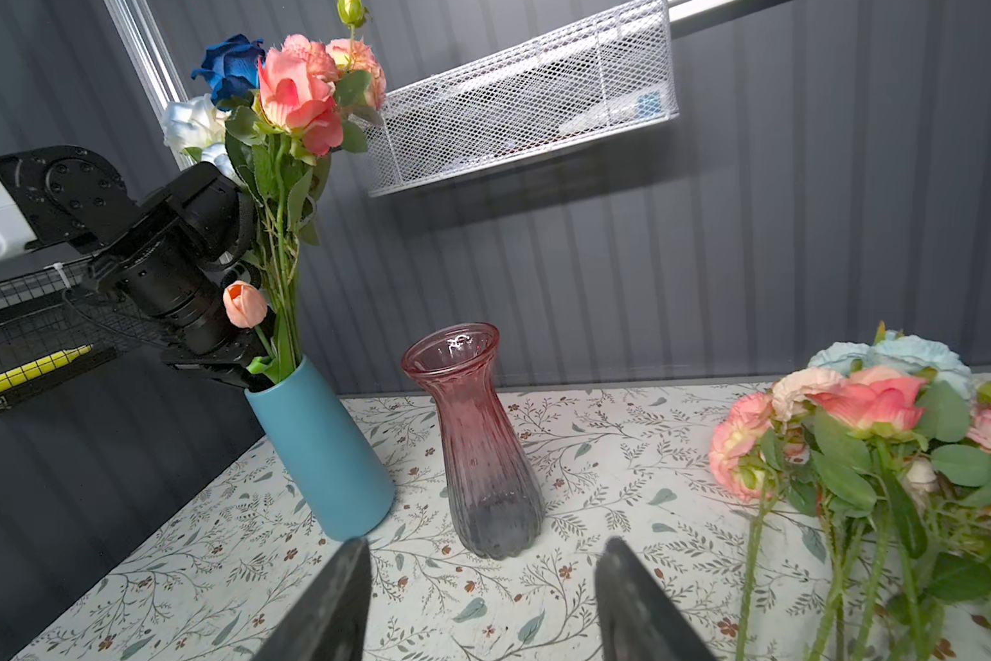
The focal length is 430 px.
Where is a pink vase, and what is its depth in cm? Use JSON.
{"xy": [491, 460], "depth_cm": 42.0}
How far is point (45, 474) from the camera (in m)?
0.597
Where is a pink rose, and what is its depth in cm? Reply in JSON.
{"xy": [350, 53], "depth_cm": 40.7}
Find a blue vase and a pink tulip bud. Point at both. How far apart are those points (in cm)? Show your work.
Blue vase: pixel (342, 478), depth ≈ 50.9 cm
Pink tulip bud: pixel (243, 299), depth ≈ 41.9 cm
Offset in the image plane ≈ 20.5 cm
Depth offset = 50.9 - 41.9 = 9.0 cm
Total distance = sqrt(offset in the image plane^2 + depth offset^2) = sqrt(20.5^2 + 9.0^2) = 22.4 cm
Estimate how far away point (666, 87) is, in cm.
44.6
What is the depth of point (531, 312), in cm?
72.0
